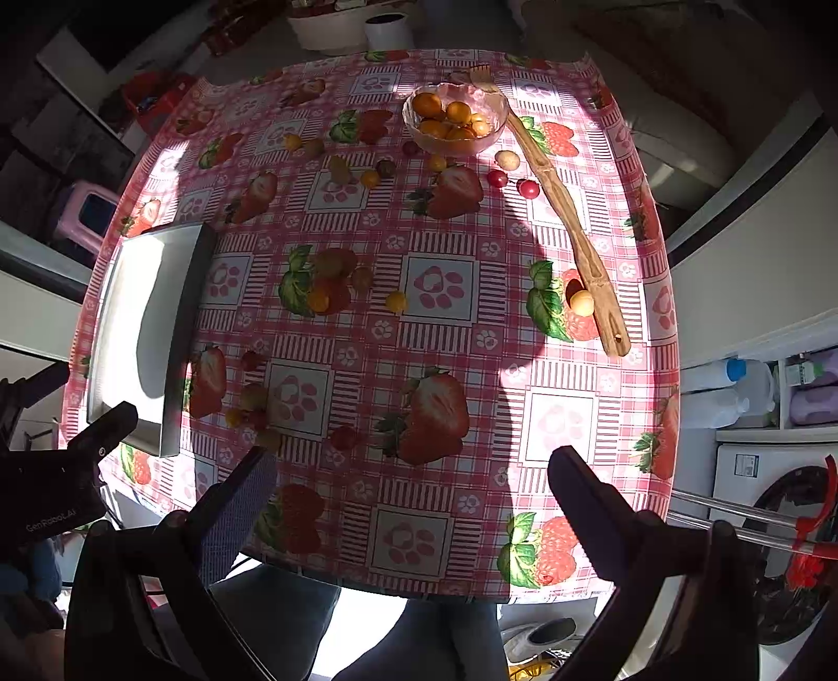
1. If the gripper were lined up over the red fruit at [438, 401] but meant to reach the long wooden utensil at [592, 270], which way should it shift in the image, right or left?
Right
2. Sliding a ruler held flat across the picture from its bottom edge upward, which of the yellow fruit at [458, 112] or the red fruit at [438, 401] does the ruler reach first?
The red fruit
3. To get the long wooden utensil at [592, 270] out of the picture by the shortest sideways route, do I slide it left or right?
Right
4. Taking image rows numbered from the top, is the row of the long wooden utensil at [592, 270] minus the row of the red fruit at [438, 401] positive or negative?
Negative
